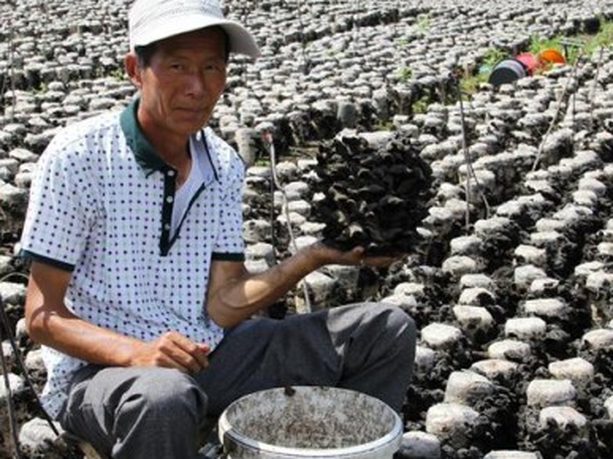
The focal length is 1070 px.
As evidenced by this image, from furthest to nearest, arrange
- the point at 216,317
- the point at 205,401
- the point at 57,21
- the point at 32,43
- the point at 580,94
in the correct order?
1. the point at 57,21
2. the point at 32,43
3. the point at 580,94
4. the point at 216,317
5. the point at 205,401

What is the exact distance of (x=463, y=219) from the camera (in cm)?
537

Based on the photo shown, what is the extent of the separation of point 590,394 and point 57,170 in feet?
6.21

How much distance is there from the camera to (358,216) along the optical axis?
2.50 meters

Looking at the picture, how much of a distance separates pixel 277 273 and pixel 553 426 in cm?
106

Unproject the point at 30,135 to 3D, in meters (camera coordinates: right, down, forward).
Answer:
(-1.73, -0.59, 6.75)

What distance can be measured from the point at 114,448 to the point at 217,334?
553 mm

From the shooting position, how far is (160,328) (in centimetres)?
259

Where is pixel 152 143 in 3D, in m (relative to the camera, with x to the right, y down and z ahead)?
(-0.37, -0.21, 2.57)

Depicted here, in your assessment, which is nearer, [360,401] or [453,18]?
[360,401]

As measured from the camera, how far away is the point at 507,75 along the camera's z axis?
10015 millimetres

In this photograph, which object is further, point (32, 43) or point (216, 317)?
point (32, 43)

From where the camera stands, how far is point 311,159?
7.01 metres

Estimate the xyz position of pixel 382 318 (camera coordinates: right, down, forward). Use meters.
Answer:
(0.18, 0.22, 2.58)

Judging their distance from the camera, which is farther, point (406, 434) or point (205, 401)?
point (406, 434)

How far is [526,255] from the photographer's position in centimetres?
467

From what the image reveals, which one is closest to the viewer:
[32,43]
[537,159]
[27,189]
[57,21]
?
[27,189]

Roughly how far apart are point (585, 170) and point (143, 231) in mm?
4347

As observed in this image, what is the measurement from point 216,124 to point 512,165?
86.9 inches

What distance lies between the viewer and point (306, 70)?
10236 millimetres

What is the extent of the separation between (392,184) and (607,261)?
2.40 metres

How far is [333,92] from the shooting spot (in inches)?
337

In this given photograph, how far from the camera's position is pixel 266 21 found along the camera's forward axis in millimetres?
14171
